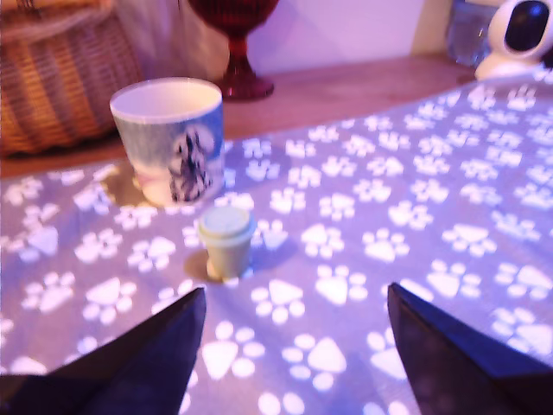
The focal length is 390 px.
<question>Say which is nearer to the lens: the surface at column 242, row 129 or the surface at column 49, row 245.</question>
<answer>surface at column 49, row 245</answer>
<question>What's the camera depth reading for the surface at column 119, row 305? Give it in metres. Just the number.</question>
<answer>0.237</answer>
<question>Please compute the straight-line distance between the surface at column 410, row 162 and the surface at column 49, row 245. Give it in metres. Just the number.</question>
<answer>0.310</answer>
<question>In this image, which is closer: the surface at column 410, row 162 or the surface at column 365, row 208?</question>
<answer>surface at column 365, row 208</answer>
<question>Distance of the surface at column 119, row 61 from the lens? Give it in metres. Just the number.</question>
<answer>0.392</answer>
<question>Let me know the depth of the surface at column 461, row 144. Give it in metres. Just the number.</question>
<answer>0.397</answer>
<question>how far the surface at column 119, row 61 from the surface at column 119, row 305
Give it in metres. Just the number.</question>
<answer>0.265</answer>
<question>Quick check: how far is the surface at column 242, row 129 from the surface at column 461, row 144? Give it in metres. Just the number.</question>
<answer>0.233</answer>
